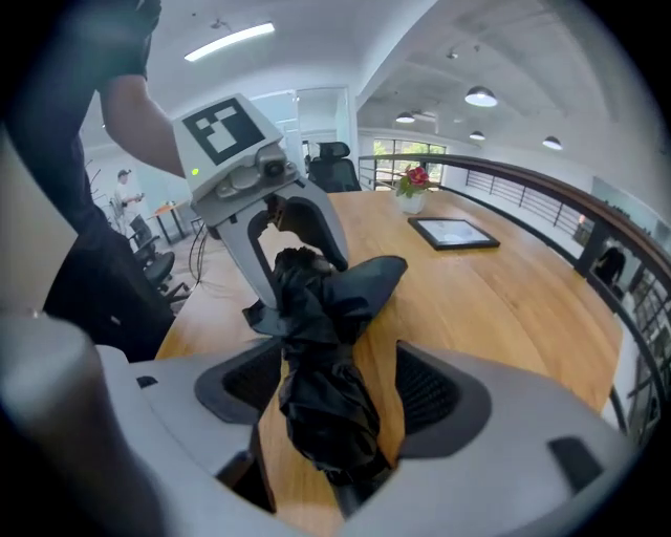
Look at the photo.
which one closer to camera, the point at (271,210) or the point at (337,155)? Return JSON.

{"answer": "point at (271,210)"}

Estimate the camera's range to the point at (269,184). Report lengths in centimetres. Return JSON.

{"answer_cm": 12.9}

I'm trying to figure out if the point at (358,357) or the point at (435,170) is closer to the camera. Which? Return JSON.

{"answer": "point at (358,357)"}

